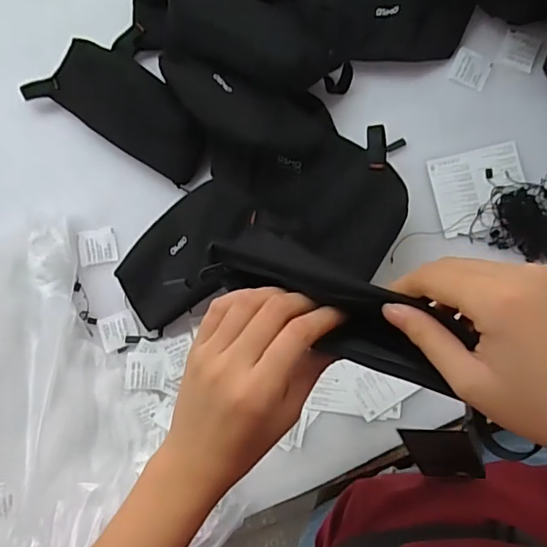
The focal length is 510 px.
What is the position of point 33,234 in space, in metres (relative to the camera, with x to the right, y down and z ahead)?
(-0.259, -0.041, 0.575)

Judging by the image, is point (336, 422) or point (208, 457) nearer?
point (208, 457)

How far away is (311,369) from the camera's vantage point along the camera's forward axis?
0.300 meters

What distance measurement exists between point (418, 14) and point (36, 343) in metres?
0.528

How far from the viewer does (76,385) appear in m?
0.527

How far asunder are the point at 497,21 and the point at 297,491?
0.566 m

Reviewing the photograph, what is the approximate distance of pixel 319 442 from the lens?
0.539 metres

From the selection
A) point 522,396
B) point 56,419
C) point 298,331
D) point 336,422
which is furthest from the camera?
point 336,422

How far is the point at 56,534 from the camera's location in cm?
45.8

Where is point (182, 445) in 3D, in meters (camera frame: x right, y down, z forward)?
(-0.053, 0.101, 0.298)

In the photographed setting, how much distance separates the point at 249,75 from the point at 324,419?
1.196 feet

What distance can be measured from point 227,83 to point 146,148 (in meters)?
0.126

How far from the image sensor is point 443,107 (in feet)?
1.886

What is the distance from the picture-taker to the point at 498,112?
22.23 inches

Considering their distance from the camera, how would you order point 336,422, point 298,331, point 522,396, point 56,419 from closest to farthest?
point 522,396 → point 298,331 → point 56,419 → point 336,422

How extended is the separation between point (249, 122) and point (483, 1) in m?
0.297

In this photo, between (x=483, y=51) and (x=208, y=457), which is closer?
(x=208, y=457)

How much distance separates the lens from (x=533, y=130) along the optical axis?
55.8 cm

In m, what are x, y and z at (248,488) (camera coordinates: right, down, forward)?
(-0.027, 0.231, 0.537)

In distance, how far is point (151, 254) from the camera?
553mm

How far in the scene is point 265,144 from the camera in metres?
0.537

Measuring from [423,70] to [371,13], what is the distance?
84 millimetres

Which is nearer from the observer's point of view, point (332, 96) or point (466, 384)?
point (466, 384)
